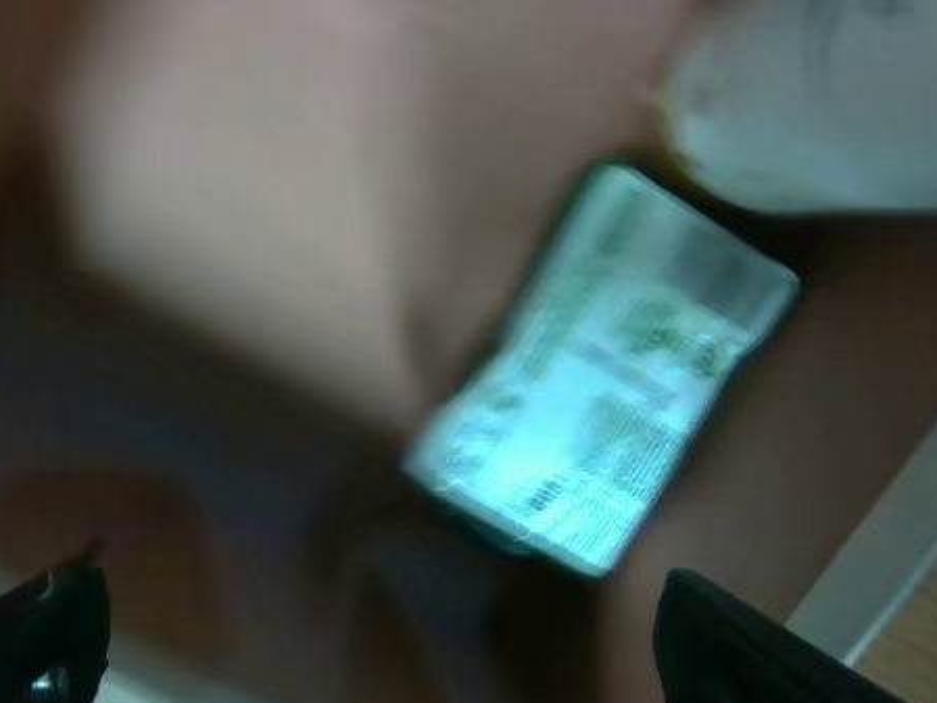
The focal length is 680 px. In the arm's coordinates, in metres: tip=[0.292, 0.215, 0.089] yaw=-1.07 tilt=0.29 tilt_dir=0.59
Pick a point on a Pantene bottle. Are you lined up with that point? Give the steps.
Pantene bottle: at (850, 105)
Spot straight below the gripper: (384, 445)
Error right in the picture ≈ 0.064 m
Error up in the picture ≈ 0.072 m
Picture right, in the arm's axes = (cos(yaw), sin(yaw)) = (cos(-1.07), sin(-1.07)) = (0.480, -0.877)
Picture up, in the arm's axes = (-sin(yaw), cos(yaw)) = (0.877, 0.480)
Move = error right · picture right + error up · picture up = 0.064 · (0.480, -0.877) + 0.072 · (0.877, 0.480) = (0.094, -0.022) m
New position = tip + move = (0.292, 0.215) + (0.094, -0.022) = (0.386, 0.193) m
Distance to move = √(0.094² + (-0.022)²) = 0.097 m
Lined up (within 0.02 m)? 0.097 ≥ 0.02, so no
